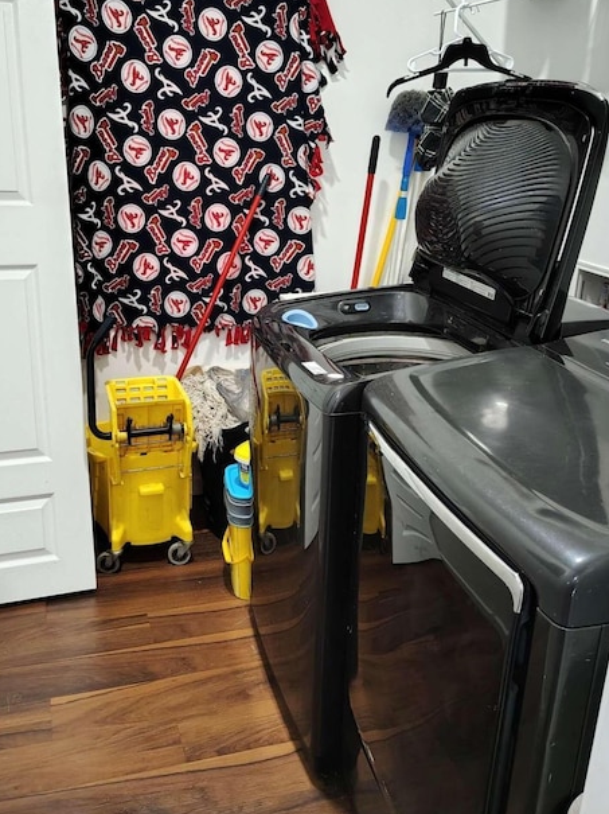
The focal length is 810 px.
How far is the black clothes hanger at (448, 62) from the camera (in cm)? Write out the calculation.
Edge pixels: (386, 94), (529, 77)
Actual size ≈ 39.2 cm
Size in the image = √((529 - 386)² + (94 - 77)²) = 144 px
Distance from the camera = focal length × actual size / size in the image = 810 × 39.2 / 144 = 220.5 cm
